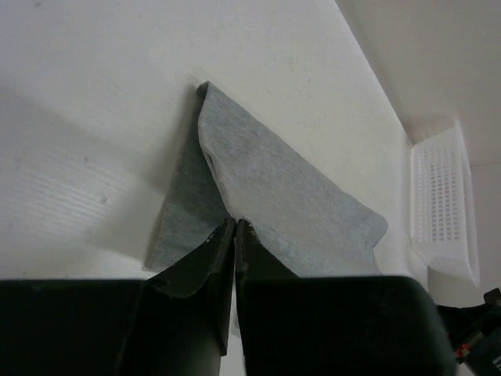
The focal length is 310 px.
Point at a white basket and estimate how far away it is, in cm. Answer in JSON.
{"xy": [444, 230], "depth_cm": 62.0}
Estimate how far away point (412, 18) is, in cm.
51.8
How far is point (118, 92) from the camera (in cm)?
19.5
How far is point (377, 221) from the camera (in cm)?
48.1
